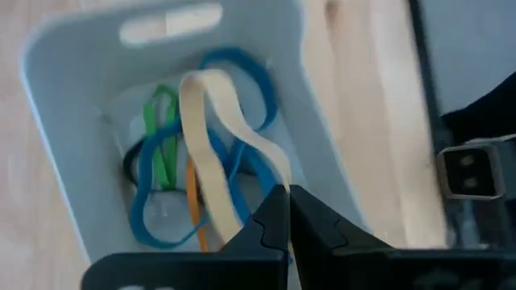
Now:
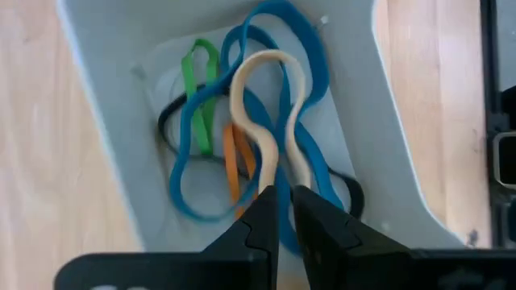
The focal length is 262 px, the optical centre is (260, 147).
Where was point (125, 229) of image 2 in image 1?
hidden
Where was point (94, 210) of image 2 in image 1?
[65, 249]
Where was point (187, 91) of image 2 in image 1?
[147, 131]
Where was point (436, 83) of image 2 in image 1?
[382, 106]
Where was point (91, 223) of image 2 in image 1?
[62, 261]
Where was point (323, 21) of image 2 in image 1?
[267, 62]
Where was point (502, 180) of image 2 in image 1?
[453, 191]
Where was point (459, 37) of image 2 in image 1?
[398, 64]
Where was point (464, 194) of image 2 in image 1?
[420, 206]
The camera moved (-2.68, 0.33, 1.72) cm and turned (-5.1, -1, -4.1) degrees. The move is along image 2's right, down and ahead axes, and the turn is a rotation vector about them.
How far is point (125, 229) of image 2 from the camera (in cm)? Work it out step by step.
In image 1: hidden, so can't triangulate
Depth ≈ 16.1 cm
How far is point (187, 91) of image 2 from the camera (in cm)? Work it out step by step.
In image 1: (147, 131)
Lens distortion: small
With the camera's turn undone = (147, 131) rotated by (5.1, 1, 4.1) degrees = (153, 100)
Disparity in x = 153 − 187 = -34 px
Pixels from centre = 153 − 260 = -107 px
Depth = (focal length × move right − pixels from centre × move ahead) ÷ disparity = (262 × (-2.68) − (-107) × 1.72) ÷ (-34) = (-702.16 − (-184.04)) ÷ (-34) = -518.12 ÷ (-34) = 15.2 cm
